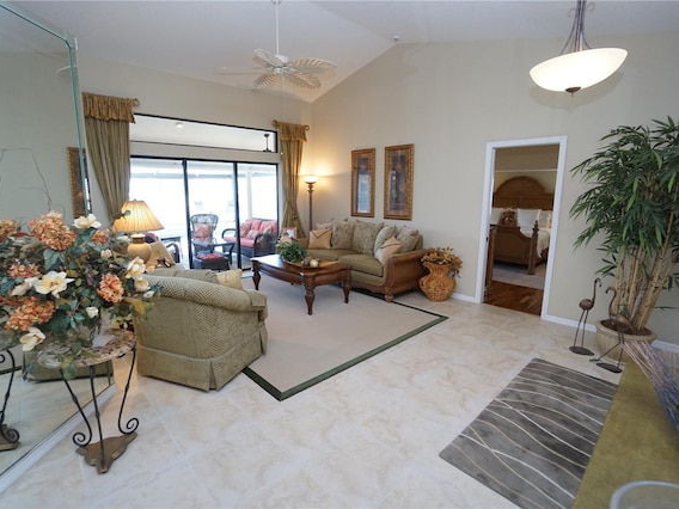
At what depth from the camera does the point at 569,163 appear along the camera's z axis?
3832 millimetres

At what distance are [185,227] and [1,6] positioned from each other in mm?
3807

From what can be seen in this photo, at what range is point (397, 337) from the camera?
360 centimetres

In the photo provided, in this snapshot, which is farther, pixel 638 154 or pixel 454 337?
pixel 454 337

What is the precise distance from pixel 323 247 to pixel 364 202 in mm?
1095

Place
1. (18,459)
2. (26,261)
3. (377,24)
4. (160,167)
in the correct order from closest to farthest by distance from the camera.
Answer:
(26,261) → (18,459) → (377,24) → (160,167)

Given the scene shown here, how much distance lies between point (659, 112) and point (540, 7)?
4.89ft

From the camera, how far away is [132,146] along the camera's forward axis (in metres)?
4.95

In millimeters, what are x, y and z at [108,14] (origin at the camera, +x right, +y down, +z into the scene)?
(-2430, -2516, 3666)

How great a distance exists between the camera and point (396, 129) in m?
5.43

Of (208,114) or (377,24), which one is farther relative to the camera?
(208,114)

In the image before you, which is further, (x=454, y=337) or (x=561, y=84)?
(x=454, y=337)

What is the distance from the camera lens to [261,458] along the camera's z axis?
198 cm

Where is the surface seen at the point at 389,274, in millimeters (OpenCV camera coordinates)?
(656, 261, 4651)

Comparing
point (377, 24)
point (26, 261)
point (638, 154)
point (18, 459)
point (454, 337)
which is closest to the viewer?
point (26, 261)

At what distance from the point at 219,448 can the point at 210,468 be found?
147 millimetres

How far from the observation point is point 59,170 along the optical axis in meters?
2.74

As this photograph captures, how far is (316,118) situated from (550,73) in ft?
16.2

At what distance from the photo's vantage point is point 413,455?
6.57 feet

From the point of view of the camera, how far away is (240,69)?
4.54m

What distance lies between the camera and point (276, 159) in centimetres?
655

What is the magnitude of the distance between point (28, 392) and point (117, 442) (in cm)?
71

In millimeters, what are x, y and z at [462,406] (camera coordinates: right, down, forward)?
(856, 1066, 2455)
